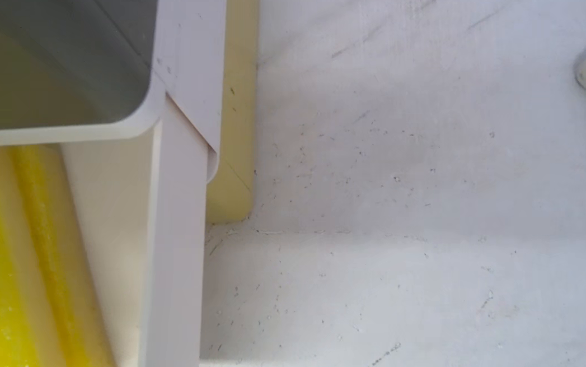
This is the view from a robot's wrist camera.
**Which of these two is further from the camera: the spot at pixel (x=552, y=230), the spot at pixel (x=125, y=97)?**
The spot at pixel (x=552, y=230), I'd say.

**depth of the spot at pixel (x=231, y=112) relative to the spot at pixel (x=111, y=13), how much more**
Estimated 12 centimeters.

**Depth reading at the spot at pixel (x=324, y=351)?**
24 centimeters, roughly.

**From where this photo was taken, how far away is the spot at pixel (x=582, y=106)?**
I'd estimate 26 centimeters.

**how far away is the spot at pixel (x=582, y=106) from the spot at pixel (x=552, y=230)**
Straight line: 9 centimeters.

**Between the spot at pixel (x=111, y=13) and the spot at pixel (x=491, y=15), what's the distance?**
Approximately 28 centimeters.

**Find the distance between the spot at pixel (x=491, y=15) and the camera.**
29 centimeters from the camera.

